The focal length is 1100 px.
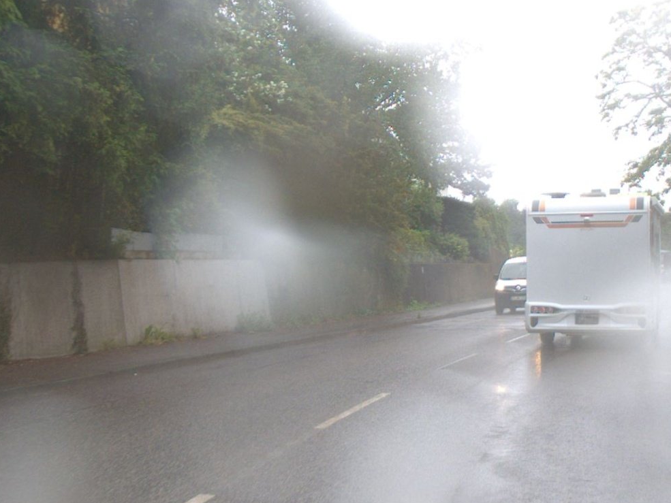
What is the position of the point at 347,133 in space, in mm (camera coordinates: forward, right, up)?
(29741, 325, 3046)

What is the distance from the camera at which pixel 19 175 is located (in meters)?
16.1

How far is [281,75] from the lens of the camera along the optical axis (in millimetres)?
28547

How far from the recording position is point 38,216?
17.1m

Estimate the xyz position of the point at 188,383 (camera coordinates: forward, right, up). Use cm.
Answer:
(1428, -188, -161)

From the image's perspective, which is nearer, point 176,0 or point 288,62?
point 176,0

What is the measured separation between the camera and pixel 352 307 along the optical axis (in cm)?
3120

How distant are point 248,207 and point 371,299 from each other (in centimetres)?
812

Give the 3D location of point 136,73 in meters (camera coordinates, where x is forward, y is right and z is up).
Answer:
(17.17, -3.04, 2.61)

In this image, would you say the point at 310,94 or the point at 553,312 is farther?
the point at 310,94

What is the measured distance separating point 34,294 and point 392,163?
18.3 meters

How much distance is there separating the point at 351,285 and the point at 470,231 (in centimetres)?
2020

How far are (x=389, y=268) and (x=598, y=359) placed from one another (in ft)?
55.3

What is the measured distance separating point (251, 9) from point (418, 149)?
18.9ft

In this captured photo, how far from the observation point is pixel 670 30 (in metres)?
45.9

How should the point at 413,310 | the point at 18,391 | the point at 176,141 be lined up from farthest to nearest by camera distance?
1. the point at 413,310
2. the point at 176,141
3. the point at 18,391

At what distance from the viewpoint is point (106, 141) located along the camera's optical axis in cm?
1542

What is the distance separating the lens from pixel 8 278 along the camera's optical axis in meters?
16.4

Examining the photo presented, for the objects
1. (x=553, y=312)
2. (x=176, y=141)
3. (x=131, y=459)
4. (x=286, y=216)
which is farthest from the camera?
(x=286, y=216)

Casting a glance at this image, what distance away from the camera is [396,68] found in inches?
1221

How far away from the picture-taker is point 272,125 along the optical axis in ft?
85.9

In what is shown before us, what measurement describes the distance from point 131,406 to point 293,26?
22.5 metres
